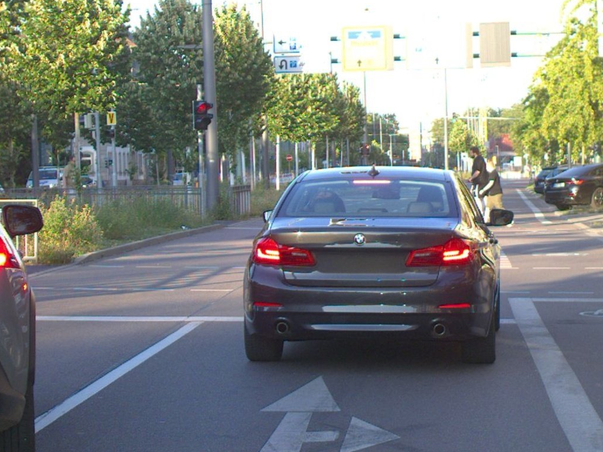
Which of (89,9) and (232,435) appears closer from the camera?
(232,435)

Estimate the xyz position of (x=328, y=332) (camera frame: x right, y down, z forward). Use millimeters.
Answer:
(192, 749, 14310)

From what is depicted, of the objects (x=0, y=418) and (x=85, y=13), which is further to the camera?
(x=85, y=13)

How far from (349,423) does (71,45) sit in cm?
3364

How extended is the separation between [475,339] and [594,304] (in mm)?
6345

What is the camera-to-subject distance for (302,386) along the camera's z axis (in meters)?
13.7

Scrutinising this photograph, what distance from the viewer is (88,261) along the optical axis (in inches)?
1130

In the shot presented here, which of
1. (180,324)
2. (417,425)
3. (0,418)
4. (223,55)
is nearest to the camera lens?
(0,418)

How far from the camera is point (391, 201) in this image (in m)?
14.3

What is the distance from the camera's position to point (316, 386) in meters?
13.4

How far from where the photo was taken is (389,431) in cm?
1122

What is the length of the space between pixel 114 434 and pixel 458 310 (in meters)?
3.71

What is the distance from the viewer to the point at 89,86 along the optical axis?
44.5 metres

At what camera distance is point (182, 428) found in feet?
37.4

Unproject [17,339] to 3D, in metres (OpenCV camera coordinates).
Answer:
(-1.18, 0.47, 8.37)

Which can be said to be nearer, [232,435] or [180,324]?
[232,435]

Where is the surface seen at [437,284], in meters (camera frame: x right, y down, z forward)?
(0.95, 0.41, 14.19)

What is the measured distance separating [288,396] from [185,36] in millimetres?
49021

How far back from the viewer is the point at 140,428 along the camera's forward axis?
37.1 feet

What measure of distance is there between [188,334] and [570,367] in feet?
12.8

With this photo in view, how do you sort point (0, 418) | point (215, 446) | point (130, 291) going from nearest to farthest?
1. point (0, 418)
2. point (215, 446)
3. point (130, 291)

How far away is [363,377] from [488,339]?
4.52ft

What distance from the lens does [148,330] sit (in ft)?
58.2
